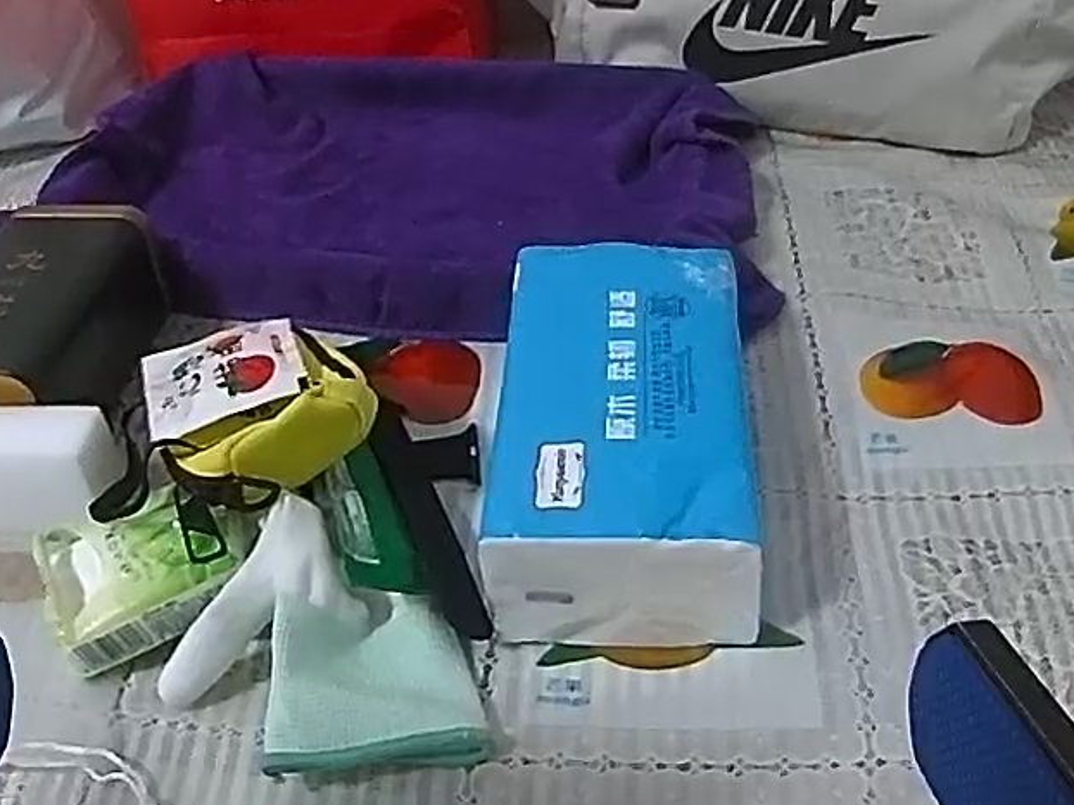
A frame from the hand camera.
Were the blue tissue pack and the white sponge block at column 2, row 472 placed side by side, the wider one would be the blue tissue pack.
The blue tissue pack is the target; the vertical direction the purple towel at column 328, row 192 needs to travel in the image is down.
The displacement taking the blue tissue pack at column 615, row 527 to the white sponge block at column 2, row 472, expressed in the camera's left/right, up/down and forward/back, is 8.7 in to the left, 0.2 in up and 2.5 in forward.
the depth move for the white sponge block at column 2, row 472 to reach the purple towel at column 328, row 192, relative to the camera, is farther
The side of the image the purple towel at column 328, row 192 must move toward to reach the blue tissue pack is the right.
